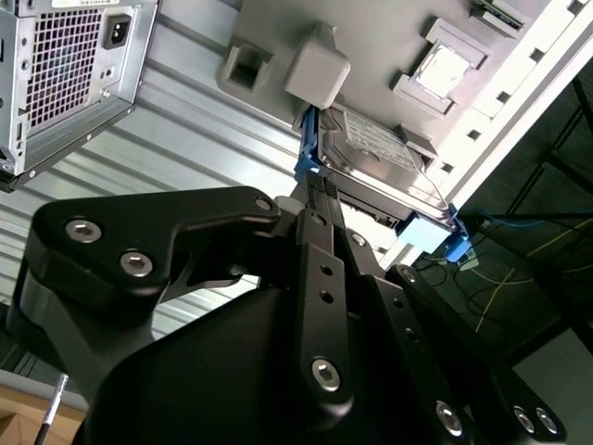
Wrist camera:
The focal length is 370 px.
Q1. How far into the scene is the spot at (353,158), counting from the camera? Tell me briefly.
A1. Roughly 9.1 inches.

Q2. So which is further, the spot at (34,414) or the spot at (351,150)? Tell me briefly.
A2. The spot at (34,414), by depth.

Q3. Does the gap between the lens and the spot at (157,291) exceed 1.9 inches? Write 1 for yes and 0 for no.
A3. 1

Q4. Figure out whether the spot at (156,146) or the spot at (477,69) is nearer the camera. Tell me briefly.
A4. It's the spot at (477,69).

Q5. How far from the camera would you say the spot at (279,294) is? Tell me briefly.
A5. It's 3.6 inches away.

